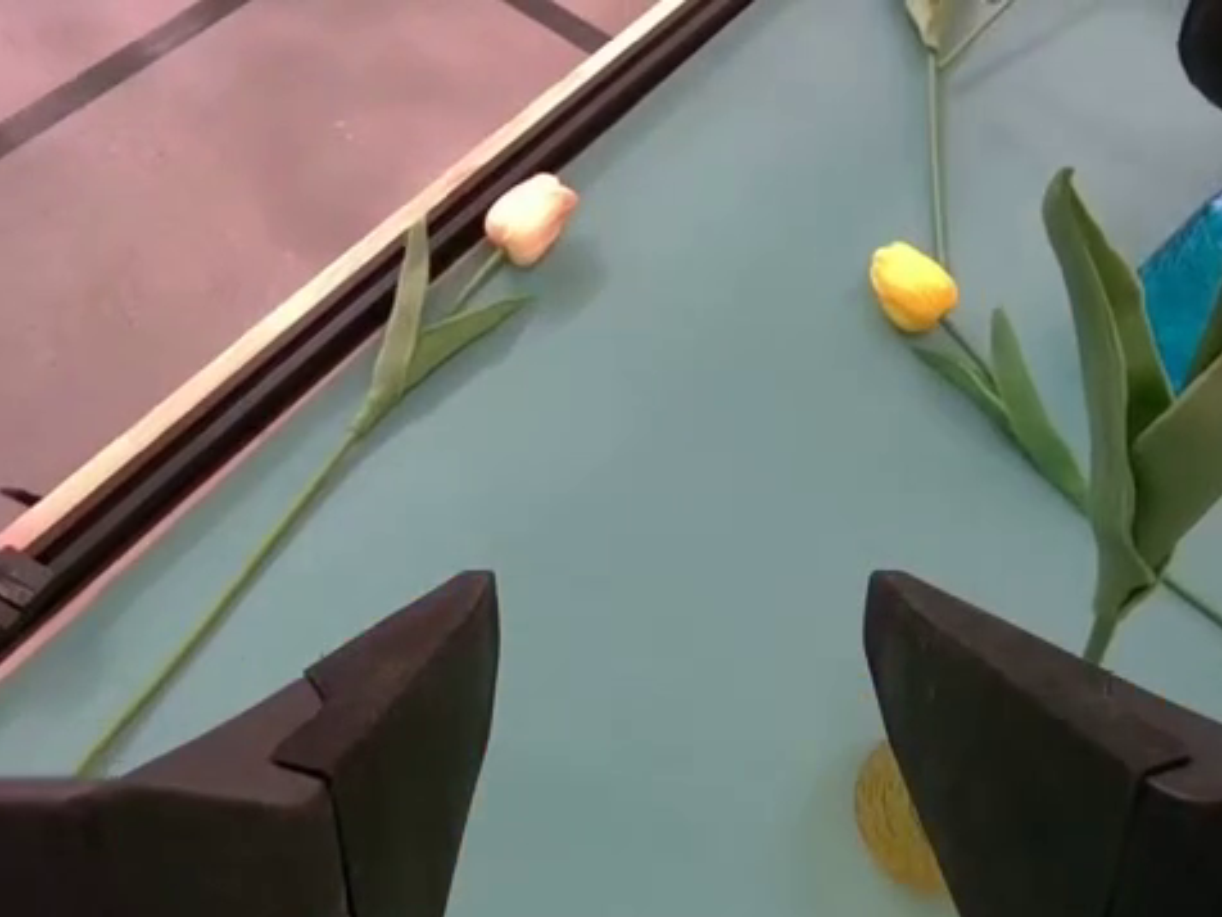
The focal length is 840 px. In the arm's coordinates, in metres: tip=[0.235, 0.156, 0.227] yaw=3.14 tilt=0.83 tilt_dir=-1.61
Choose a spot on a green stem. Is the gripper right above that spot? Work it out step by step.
Green stem: pixel (317, 486)
Where the gripper would land: (619, 802)
Error right in the picture ≈ -0.133 m
Error up in the picture ≈ 0.128 m
Picture right, in the arm's axes = (cos(yaw), sin(yaw)) = (cos(3.14), sin(3.14)) = (-1.000, 0.002)
Picture up, in the arm's axes = (-sin(yaw), cos(yaw)) = (-0.002, -1.000)
Move = error right × picture right + error up × picture up = -0.133 × (-1.000, 0.002) + 0.128 × (-0.002, -1.000) = (0.133, -0.128) m
Goal = tip + move = (0.235, 0.156) + (0.133, -0.128) = (0.368, 0.028) m
Length of the move = √(0.133² + (-0.128)²) = 0.185 m
Lined up (within 0.02 m)? 0.185 ≥ 0.02, so no
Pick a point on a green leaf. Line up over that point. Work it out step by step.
Green leaf: pixel (1202, 445)
Where the gripper would land: (619, 802)
Error right in the picture ≈ 0.085 m
Error up in the picture ≈ 0.031 m
Picture right, in the arm's axes = (cos(yaw), sin(yaw)) = (cos(3.14), sin(3.14)) = (-1.000, 0.002)
Picture up, in the arm's axes = (-sin(yaw), cos(yaw)) = (-0.002, -1.000)
Move = error right × picture right + error up × picture up = 0.085 × (-1.000, 0.002) + 0.031 × (-0.002, -1.000) = (-0.085, -0.031) m
Goal = tip + move = (0.235, 0.156) + (-0.085, -0.031) = (0.150, 0.125) m
Length of the move = √((-0.085)² + (-0.031)²) = 0.090 m
Lined up already (within 0.02 m)? 0.090 ≥ 0.02, so no
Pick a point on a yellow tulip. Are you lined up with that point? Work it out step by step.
Yellow tulip: pixel (915, 291)
Where the gripper would land: (619, 802)
Error right in the picture ≈ 0.143 m
Error up in the picture ≈ 0.228 m
Picture right, in the arm's axes = (cos(yaw), sin(yaw)) = (cos(3.14), sin(3.14)) = (-1.000, 0.002)
Picture up, in the arm's axes = (-sin(yaw), cos(yaw)) = (-0.002, -1.000)
Move = error right × picture right + error up × picture up = 0.143 × (-1.000, 0.002) + 0.228 × (-0.002, -1.000) = (-0.143, -0.228) m
Goal = tip + move = (0.235, 0.156) + (-0.143, -0.228) = (0.092, -0.072) m
Length of the move = √((-0.143)² + (-0.228)²) = 0.269 m
Lined up (within 0.02 m)? 0.269 ≥ 0.02, so no
